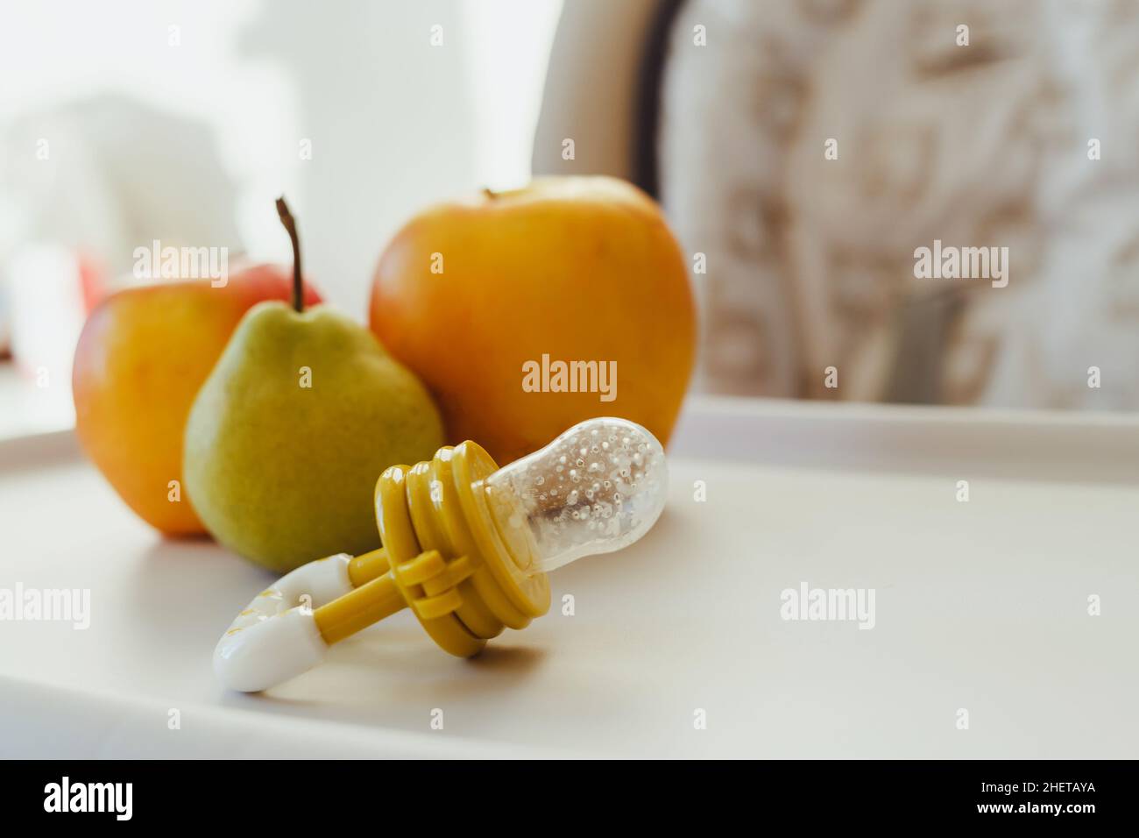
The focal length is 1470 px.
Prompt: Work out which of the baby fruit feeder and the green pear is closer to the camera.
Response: The baby fruit feeder

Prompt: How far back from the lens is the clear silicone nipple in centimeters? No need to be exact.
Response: Approx. 32 cm

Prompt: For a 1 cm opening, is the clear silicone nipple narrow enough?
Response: No

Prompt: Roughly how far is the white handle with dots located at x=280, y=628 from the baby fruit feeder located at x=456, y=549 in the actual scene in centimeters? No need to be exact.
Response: Approx. 4 cm

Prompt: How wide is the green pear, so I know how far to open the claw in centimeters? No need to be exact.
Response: Approx. 6 cm

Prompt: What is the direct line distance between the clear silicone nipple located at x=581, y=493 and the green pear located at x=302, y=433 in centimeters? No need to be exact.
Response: Approx. 8 cm

